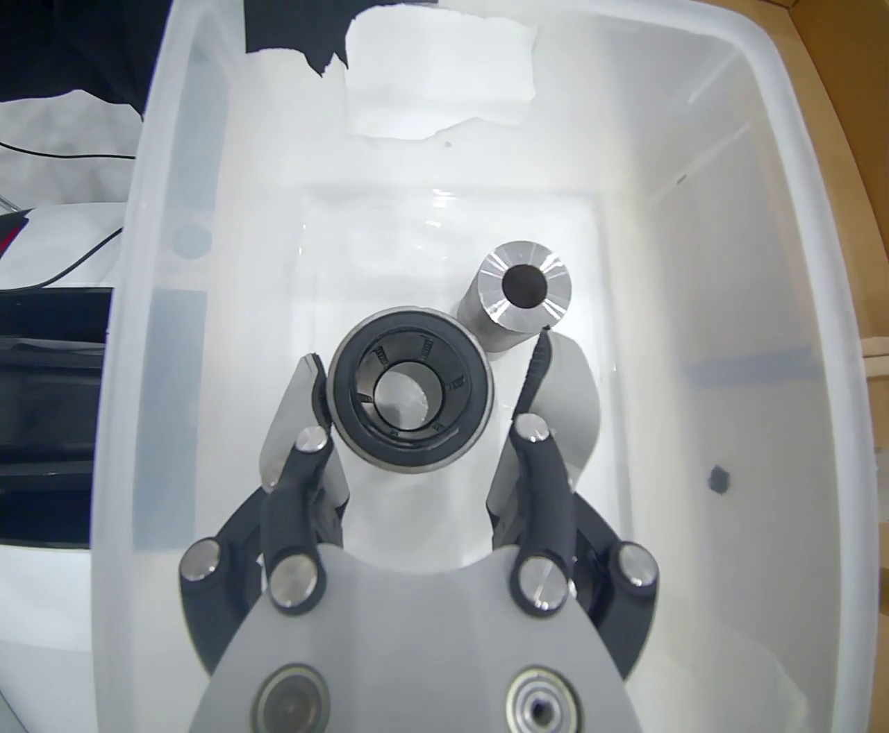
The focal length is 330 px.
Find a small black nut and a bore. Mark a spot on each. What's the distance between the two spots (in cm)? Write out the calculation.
Small black nut: at (718, 478), depth ≈ 11.7 cm
Bore: at (517, 296), depth ≈ 13.1 cm
Difference in the image plane ≈ 10.2 cm
Depth difference = 13.1 - 11.7 = 1.4 cm
Straight-line distance = √(difference in the image plane² + depth difference²) = √(10.2² + 1.4²) = 10.3 cm
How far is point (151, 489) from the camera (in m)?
0.075
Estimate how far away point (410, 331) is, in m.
0.107
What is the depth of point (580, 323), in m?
0.182
